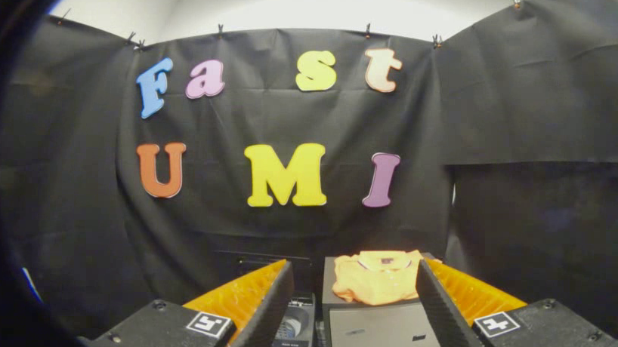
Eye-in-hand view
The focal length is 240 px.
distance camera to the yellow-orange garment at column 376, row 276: 61.0 centimeters
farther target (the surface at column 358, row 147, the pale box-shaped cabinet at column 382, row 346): the surface at column 358, row 147
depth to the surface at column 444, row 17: 102.2 centimeters
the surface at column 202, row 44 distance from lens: 108.7 centimeters
